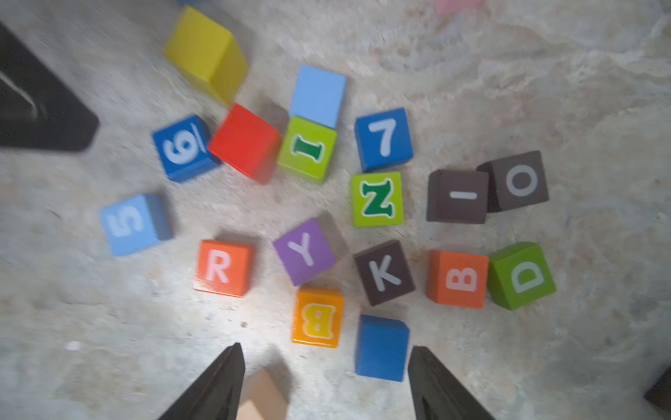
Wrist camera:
To set a cup at the far right of the pair in the image, next to which object should it go, the plain red cube at pixel (245, 143) or the block at pixel (134, 221)?
(A) the plain red cube
(B) the block
A
To set a block down between the plain red cube at pixel (245, 143) and the block at pixel (134, 221) in the image, which side of the block at pixel (134, 221) should it go on, right or left?
(A) left
(B) right
B
